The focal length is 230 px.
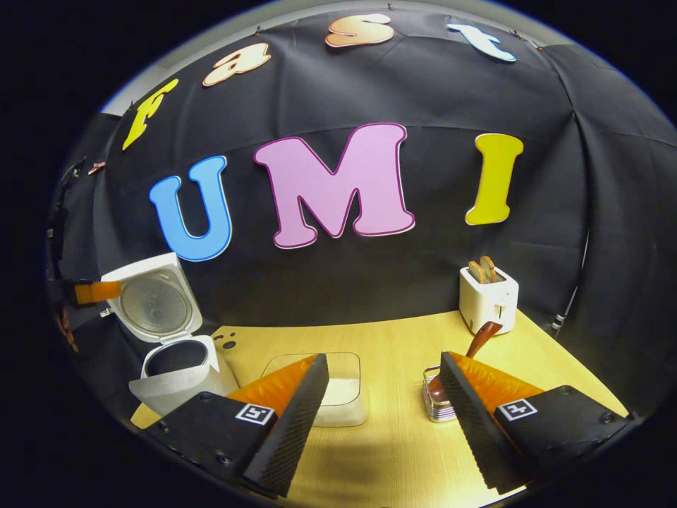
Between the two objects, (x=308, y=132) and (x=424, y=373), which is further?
(x=308, y=132)

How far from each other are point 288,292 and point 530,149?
0.883 m

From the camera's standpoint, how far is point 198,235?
1.841ft

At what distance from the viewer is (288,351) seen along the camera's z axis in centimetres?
61.9

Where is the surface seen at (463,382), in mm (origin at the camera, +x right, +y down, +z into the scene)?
(62, 76, 87)

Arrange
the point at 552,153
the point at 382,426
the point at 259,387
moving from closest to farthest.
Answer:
the point at 259,387, the point at 382,426, the point at 552,153

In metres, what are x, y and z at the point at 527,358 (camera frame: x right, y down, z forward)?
(0.431, 0.281, 0.339)

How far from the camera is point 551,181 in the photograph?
1.408 feet

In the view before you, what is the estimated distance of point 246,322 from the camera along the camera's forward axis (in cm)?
76.0

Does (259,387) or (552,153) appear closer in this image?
(259,387)

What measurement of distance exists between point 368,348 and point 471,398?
0.546 metres

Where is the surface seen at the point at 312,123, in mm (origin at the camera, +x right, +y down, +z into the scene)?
(-73, -339, 444)

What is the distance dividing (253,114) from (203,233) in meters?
0.376

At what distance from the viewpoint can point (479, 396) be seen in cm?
7.1

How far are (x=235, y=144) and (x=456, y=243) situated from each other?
2.155 feet

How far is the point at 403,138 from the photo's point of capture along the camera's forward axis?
448 mm

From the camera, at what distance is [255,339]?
706mm

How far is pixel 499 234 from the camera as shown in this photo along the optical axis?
21.54 inches

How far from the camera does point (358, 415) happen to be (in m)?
0.294

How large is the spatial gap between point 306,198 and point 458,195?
377mm

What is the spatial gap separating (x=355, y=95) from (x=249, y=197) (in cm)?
37.7

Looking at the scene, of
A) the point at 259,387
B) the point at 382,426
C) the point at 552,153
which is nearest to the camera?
the point at 259,387

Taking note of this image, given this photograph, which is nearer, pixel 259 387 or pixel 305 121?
pixel 259 387
